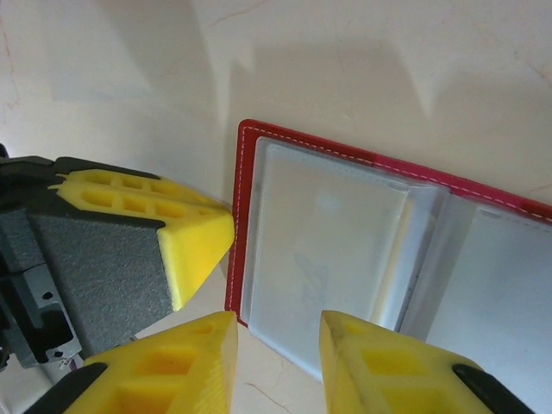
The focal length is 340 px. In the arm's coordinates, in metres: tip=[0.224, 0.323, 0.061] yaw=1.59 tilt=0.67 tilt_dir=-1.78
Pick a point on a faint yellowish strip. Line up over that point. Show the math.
Faint yellowish strip: at (392, 259)
Where the gripper would land: (343, 273)
Offset right in the picture ≈ 0.016 m
Offset up in the picture ≈ 0.011 m
Picture right, in the arm's axes = (cos(yaw), sin(yaw)) = (cos(1.59), sin(1.59)) = (-0.019, 1.000)
Picture up, in the arm's axes = (-sin(yaw), cos(yaw)) = (-1.000, -0.019)
Move = offset right × picture right + offset up × picture up = 0.016 × (-0.019, 1.000) + 0.011 × (-1.000, -0.019) = (-0.011, 0.016) m
Goal = tip + move = (0.224, 0.323) + (-0.011, 0.016) = (0.213, 0.339) m
Length of the move = √((-0.011)² + 0.016²) = 0.019 m
Lined up before moving (within 0.02 m)? 0.019 < 0.02, so yes
